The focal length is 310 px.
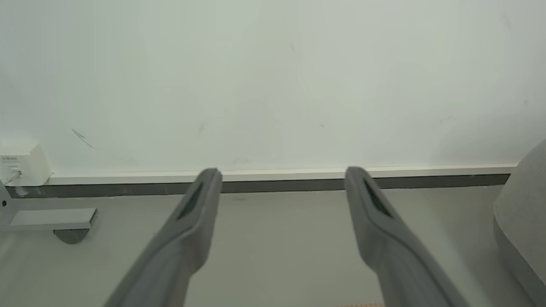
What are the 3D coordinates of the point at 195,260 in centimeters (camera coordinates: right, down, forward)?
(-2.2, 3.0, 8.6)

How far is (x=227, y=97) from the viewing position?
66.5cm

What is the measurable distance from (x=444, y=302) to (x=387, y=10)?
62.5cm

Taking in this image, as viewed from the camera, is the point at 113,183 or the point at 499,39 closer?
the point at 499,39

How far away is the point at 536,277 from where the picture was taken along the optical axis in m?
0.507

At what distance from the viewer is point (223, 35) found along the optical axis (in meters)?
0.592

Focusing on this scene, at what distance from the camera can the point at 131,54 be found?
60.4cm

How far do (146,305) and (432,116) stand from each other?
774mm

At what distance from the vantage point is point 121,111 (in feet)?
2.211

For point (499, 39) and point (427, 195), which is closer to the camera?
point (499, 39)

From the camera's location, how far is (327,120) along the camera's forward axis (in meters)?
0.707

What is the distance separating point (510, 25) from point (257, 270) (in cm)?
71.6

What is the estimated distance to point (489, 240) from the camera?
0.694m

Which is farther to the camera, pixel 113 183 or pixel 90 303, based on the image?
pixel 113 183

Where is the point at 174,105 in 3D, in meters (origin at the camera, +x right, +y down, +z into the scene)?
(-0.214, -0.106, 0.670)

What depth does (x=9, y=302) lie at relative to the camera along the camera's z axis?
1.862 feet

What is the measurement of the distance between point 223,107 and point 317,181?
31.2 cm

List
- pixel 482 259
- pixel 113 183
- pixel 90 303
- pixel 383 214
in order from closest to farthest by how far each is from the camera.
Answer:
pixel 383 214 → pixel 90 303 → pixel 482 259 → pixel 113 183

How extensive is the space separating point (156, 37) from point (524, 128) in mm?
880

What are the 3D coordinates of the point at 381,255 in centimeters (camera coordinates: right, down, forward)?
(2.9, 2.7, 8.0)

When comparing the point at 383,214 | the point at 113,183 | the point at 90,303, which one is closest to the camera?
the point at 383,214

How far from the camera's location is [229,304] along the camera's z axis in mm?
572

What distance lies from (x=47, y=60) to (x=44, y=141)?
20.7cm
